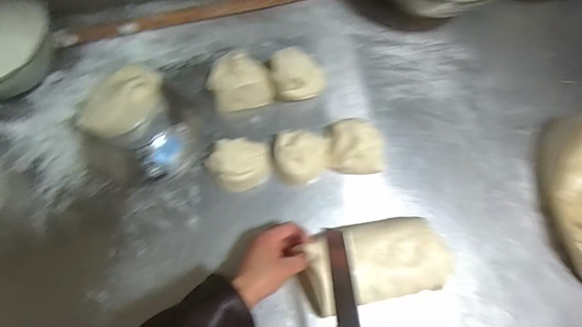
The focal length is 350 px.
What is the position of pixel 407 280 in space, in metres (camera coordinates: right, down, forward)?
(0.162, 0.162, 0.484)

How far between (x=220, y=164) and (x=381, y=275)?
0.281 meters

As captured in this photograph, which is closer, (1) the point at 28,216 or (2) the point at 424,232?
(2) the point at 424,232

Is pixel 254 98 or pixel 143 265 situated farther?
pixel 254 98

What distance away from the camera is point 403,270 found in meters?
0.482

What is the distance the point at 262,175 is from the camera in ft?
1.805

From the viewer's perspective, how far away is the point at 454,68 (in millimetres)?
637

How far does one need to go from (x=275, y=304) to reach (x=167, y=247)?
0.187 m

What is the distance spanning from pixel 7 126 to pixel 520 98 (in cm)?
87.5

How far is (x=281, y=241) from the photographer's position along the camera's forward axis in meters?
0.480

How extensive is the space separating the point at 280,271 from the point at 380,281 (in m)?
0.139

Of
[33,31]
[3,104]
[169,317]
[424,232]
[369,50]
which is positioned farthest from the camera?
[33,31]

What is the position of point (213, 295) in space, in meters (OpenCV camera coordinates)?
(-0.093, 0.158, 0.418)

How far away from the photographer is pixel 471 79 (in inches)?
24.76

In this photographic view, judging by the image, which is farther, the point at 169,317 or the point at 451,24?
the point at 451,24

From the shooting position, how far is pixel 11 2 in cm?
66.8

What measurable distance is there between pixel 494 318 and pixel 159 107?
0.613m

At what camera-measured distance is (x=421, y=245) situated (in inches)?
19.24

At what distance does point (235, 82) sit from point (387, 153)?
289 mm

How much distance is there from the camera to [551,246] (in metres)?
0.553

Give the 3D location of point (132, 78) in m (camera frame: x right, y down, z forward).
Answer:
(-0.221, -0.118, 0.484)

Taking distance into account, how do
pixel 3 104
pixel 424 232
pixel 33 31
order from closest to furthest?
pixel 424 232, pixel 3 104, pixel 33 31

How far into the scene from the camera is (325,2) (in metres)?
0.675
